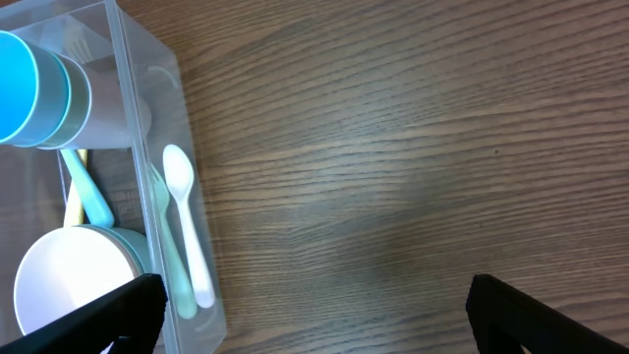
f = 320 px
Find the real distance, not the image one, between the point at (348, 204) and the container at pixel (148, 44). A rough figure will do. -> about 224 millimeters
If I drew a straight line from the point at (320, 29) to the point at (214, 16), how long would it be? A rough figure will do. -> about 111 millimeters
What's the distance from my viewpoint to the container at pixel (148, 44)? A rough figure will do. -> about 275 millimeters
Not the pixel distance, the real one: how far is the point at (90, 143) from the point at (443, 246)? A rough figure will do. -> about 316 millimeters
